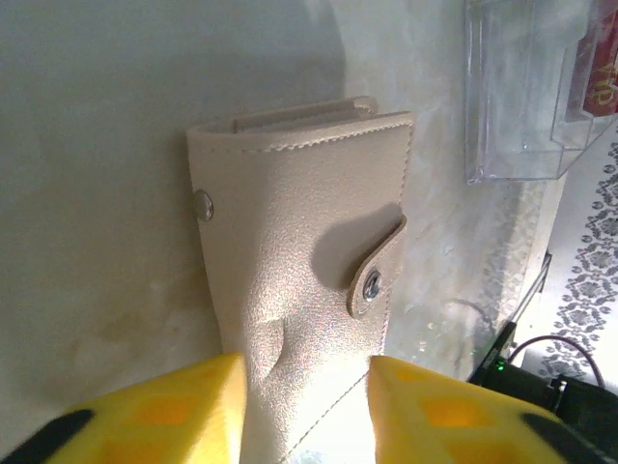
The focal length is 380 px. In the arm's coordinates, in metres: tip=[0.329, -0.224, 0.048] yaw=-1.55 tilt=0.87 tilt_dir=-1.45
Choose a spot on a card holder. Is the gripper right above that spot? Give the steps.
Card holder: at (299, 251)
Where the gripper would land: (272, 353)
Error right in the image ≈ 0.010 m
Error up in the image ≈ 0.027 m
Image right, in the arm's axes = (cos(yaw), sin(yaw)) = (cos(-1.55), sin(-1.55)) = (0.021, -1.000)
Image up, in the arm's axes = (-sin(yaw), cos(yaw)) = (1.000, 0.021)
Move = error right × image right + error up × image up = 0.010 × (0.021, -1.000) + 0.027 × (1.000, 0.021) = (0.027, -0.009) m
Goal = tip + move = (0.329, -0.224) + (0.027, -0.009) = (0.356, -0.233) m
Length of the move = √(0.027² + (-0.009)²) = 0.028 m
Lined up (within 0.02 m)? 0.028 ≥ 0.02, so no
